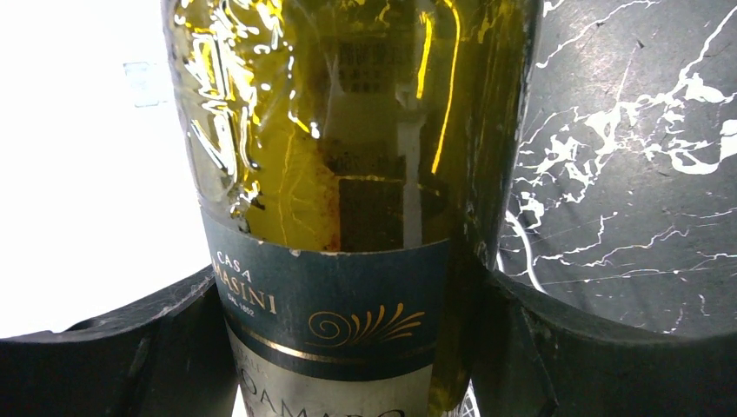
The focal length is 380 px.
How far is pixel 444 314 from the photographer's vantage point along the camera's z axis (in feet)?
0.25

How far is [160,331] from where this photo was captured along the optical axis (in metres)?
0.08

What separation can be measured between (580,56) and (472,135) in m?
0.24

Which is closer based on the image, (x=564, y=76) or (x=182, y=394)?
(x=182, y=394)

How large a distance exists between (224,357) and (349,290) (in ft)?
0.21

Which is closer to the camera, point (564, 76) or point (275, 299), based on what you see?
point (275, 299)

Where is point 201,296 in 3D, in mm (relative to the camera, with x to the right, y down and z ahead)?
(-41, 22, 96)

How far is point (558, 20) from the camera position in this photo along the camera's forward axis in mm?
250

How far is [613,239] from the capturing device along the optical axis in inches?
10.07

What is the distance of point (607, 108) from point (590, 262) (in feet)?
0.36

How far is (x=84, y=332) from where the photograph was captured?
0.07m

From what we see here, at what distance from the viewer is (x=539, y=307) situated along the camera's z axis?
88 millimetres

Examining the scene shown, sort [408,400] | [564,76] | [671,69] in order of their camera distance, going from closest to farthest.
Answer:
[408,400] → [671,69] → [564,76]

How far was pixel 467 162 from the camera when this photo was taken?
6.4cm

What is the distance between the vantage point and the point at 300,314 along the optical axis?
69 millimetres

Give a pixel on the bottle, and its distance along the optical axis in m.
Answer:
[348,173], 0.058 m

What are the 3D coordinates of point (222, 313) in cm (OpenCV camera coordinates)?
(-3.9, 2.8, 10.4)
